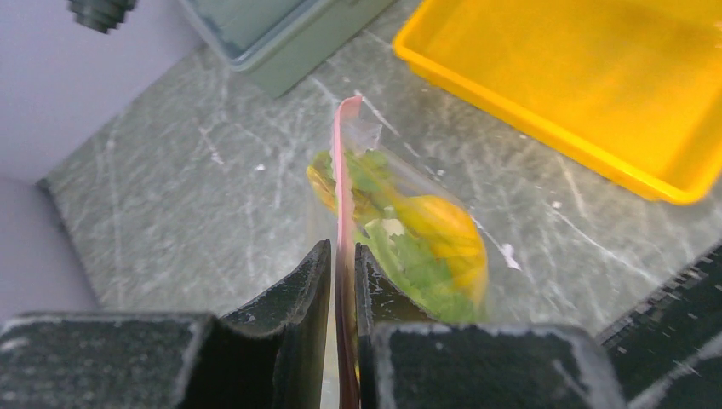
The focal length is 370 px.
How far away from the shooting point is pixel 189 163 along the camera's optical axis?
574 millimetres

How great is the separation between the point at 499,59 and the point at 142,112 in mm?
574

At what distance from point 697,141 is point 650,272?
0.510 ft

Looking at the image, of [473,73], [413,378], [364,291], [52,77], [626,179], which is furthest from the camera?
[52,77]

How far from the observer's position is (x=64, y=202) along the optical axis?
61.7 centimetres

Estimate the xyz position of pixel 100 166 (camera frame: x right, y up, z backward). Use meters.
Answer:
(-0.440, 0.068, -0.616)

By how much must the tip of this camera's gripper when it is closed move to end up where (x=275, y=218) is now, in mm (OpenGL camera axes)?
(-113, 1, -368)

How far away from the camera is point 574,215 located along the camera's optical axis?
42.8 centimetres

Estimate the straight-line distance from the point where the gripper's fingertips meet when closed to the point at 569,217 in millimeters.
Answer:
376

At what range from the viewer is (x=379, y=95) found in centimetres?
52.3

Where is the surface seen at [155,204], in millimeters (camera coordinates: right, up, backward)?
(-320, 4, -571)

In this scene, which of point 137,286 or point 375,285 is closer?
point 375,285

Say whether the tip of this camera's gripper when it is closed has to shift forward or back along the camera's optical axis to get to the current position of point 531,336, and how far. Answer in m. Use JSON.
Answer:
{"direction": "back", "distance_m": 0.116}

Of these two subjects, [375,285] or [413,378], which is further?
[375,285]

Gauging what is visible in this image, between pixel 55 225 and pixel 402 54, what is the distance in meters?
0.629

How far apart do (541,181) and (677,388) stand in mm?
248

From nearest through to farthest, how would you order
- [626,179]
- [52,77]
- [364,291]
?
[364,291]
[626,179]
[52,77]

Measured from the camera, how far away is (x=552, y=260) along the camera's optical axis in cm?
42.2

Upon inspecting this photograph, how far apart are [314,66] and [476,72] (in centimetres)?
23.4

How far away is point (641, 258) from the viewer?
1.318 feet

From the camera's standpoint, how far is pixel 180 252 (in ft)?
1.772

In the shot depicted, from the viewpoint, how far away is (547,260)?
16.70 inches

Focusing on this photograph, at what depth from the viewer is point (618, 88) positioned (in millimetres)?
447

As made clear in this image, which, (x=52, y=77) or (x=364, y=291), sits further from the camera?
(x=52, y=77)

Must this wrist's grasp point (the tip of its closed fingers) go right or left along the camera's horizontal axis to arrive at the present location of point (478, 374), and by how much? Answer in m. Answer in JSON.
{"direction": "right", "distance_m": 0.016}

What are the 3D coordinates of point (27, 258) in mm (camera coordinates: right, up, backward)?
(-487, -76, -533)

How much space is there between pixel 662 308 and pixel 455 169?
0.267 m
